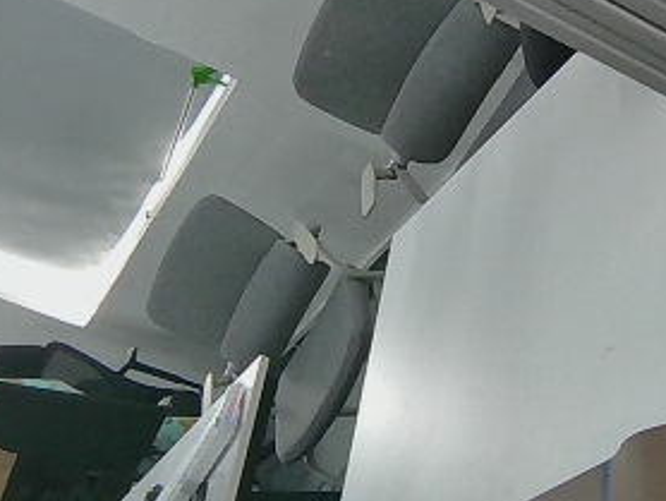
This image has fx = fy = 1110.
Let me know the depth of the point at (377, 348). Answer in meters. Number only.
1.71
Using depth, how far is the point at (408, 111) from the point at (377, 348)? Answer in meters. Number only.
0.96
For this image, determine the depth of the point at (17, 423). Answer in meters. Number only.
2.19
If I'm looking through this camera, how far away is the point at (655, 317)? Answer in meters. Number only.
1.03
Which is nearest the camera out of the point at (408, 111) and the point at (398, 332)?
point at (398, 332)
